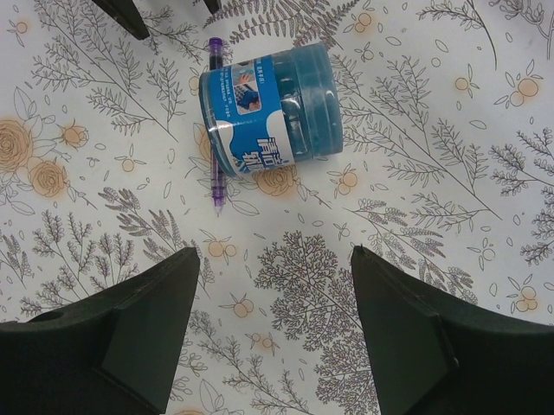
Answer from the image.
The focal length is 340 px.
Measured from the camera, the purple-inked pen is nine inches away.
Counting only the direction the gripper points, the blue jar is ahead of the jaw tips by three inches.
Aligning the TCP with the purple-inked pen requires a shift to the left.
